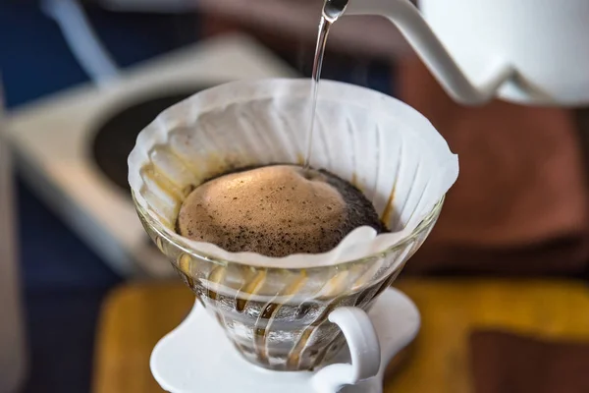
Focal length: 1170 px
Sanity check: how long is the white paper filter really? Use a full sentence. The span of the white paper filter along its longest direction is 5.0 inches.
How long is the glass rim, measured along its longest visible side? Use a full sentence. The actual length of the glass rim is close to 3.9 inches.
